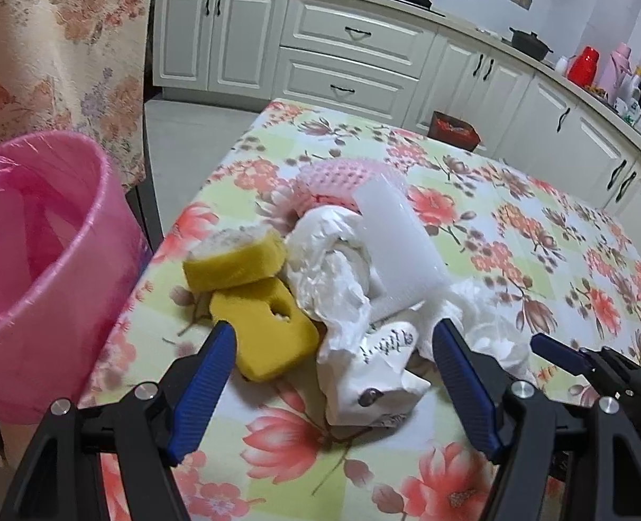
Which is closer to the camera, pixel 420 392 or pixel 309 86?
pixel 420 392

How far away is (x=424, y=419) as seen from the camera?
0.664 ft

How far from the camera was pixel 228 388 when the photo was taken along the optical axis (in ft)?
0.641

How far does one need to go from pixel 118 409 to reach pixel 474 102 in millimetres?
1847

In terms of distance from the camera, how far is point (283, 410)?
0.193 meters

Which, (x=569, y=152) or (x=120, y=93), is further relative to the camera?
(x=569, y=152)

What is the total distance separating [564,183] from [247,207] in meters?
1.313

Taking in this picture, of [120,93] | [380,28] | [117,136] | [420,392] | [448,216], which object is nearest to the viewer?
[420,392]

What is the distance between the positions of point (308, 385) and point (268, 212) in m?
0.168

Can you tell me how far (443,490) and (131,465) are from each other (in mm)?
201

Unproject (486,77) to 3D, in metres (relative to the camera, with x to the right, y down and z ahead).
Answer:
(0.851, -0.937, 1.328)

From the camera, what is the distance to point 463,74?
134.5 cm

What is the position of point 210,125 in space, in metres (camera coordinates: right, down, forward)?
(-0.581, -0.699, 1.533)

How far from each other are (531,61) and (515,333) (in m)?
1.704

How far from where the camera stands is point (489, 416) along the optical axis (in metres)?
0.070

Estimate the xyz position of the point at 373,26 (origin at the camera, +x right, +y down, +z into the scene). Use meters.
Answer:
(0.244, -1.114, 1.248)

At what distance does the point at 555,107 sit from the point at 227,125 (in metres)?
1.645

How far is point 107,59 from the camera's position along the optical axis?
353 millimetres

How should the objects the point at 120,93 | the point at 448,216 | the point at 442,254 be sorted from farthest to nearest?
the point at 120,93 → the point at 448,216 → the point at 442,254

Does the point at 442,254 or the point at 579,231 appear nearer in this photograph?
the point at 442,254

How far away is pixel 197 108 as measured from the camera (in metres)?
1.640

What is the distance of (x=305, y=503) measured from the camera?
0.156 metres

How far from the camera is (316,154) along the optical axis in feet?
1.283
